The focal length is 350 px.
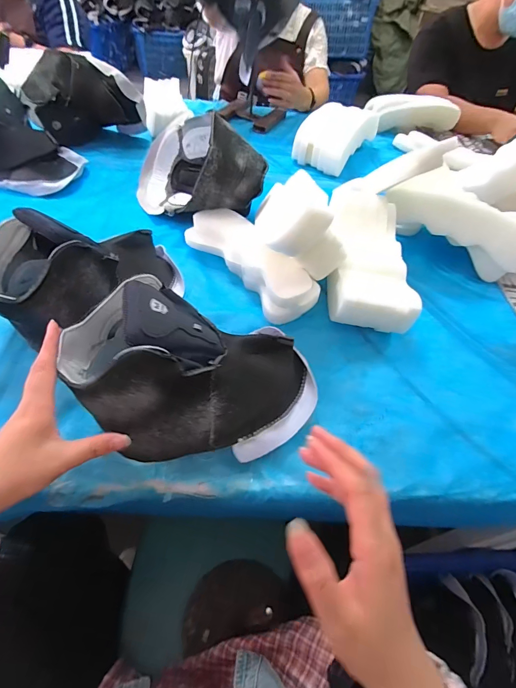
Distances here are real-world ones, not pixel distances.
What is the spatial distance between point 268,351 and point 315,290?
0.16m

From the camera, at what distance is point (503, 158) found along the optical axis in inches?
28.40

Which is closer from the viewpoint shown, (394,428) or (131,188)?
(394,428)

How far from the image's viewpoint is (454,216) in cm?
62.0

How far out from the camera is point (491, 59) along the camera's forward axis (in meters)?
1.14

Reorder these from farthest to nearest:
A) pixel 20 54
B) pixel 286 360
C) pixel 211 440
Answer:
pixel 20 54 → pixel 286 360 → pixel 211 440

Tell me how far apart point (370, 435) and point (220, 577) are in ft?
1.17

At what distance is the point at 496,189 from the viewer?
0.74 metres

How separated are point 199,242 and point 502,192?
634mm

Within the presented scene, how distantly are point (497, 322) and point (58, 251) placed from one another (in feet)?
2.12

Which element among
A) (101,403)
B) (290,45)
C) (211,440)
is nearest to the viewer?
(101,403)

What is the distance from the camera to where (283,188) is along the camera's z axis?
621mm

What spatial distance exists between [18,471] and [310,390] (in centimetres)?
30.0

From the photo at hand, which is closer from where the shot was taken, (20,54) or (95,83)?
(95,83)

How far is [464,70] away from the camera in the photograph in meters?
1.17

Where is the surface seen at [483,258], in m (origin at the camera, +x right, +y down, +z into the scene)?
(0.400, -0.152, 0.629)

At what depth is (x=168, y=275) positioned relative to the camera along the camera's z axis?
1.850ft

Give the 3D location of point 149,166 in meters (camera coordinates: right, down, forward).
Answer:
(-0.224, -0.367, 0.733)

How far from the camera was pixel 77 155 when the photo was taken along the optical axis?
0.78m

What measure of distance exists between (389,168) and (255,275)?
0.28 m

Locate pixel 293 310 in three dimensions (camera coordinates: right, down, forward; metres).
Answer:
(0.050, -0.048, 0.508)

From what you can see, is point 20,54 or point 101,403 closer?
point 101,403

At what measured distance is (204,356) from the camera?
13.96 inches
